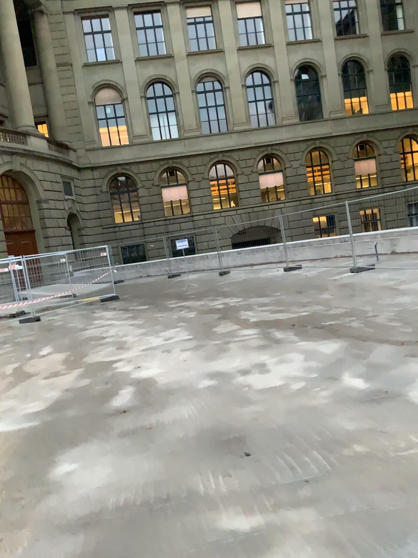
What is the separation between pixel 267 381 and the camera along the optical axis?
4500 millimetres

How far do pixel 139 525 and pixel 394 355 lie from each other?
127 inches

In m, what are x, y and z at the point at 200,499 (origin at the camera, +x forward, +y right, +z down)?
(2.62, -0.04, 1.28)

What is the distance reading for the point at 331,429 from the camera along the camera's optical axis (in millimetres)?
3268

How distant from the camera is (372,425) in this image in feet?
10.6

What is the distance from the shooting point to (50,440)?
3.83 m

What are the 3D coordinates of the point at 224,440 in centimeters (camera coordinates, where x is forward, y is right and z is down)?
(337, 12, 122)

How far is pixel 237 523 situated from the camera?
2.34 metres

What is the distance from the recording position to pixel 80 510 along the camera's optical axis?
269 cm

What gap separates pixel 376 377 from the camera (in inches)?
163

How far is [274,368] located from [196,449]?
1.79 meters

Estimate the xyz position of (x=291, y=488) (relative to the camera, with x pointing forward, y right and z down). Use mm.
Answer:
(2592, 470, 1208)

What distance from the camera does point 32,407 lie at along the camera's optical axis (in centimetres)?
470

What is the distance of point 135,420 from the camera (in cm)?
401
